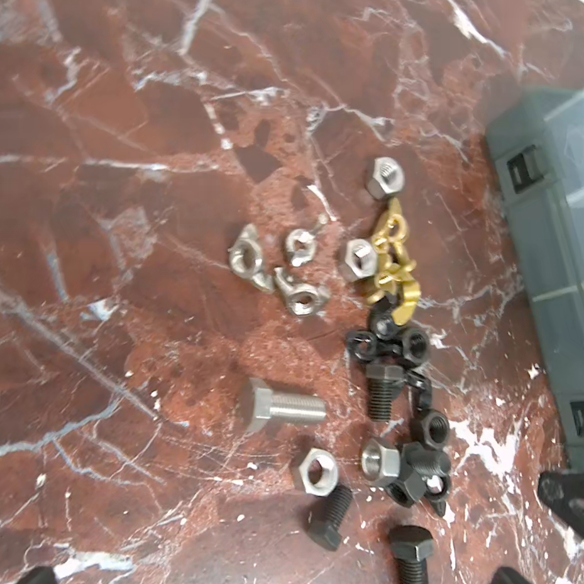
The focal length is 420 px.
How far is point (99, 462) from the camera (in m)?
0.202
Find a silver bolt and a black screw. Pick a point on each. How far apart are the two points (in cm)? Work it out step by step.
Silver bolt: pixel (265, 405), depth ≈ 21.7 cm
Black screw: pixel (328, 518), depth ≈ 23.7 cm
Offset across the image ≈ 7.0 cm
Depth offset = 23.7 - 21.7 = 2.0 cm
Distance = sqrt(offset across the image^2 + depth offset^2) = sqrt(7.0^2 + 2.0^2) = 7.3 cm
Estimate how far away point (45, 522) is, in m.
0.189
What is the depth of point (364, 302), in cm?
28.4
